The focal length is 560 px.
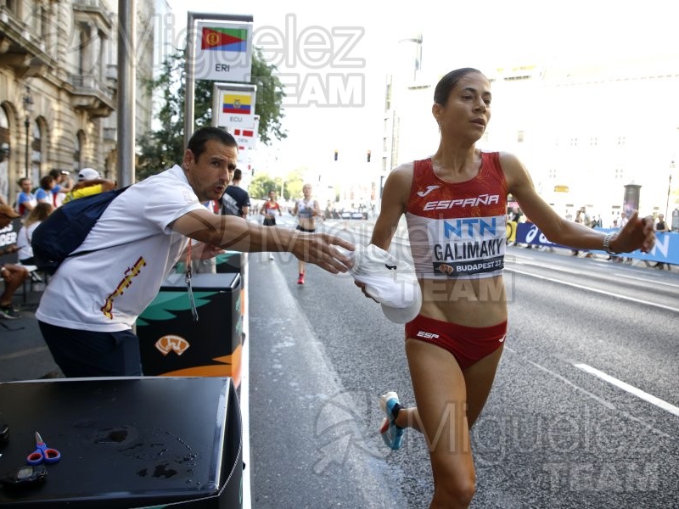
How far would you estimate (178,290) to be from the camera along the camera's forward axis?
13.2ft

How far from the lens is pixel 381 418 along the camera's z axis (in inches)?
169

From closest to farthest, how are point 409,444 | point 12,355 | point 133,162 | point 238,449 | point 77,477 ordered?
point 77,477 → point 238,449 → point 409,444 → point 133,162 → point 12,355

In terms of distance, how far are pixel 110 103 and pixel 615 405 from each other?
30915 mm

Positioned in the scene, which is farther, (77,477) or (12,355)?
(12,355)

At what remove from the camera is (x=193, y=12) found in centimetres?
858

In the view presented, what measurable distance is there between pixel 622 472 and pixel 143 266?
3020 mm

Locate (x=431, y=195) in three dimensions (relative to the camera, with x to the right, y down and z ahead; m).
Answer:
(0.45, -0.29, 2.75)

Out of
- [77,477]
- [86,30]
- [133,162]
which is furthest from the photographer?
[86,30]

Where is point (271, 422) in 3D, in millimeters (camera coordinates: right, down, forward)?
(-513, 1260, 4239)

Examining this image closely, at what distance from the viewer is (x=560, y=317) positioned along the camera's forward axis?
343 inches

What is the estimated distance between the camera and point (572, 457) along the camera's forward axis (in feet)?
11.9

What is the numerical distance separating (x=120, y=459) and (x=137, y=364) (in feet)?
3.98

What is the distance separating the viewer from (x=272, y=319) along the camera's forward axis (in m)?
8.26

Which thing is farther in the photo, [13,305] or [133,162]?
[13,305]

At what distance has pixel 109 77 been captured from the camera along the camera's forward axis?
3225 centimetres

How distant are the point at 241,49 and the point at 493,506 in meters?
8.12

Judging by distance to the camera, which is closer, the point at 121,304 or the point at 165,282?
the point at 121,304

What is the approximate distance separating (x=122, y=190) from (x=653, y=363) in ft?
19.1

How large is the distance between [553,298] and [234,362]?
8145 mm

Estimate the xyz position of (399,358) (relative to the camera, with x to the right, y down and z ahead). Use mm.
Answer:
(634, 1101, 5959)

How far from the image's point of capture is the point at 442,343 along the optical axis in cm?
255

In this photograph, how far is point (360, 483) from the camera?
328 cm
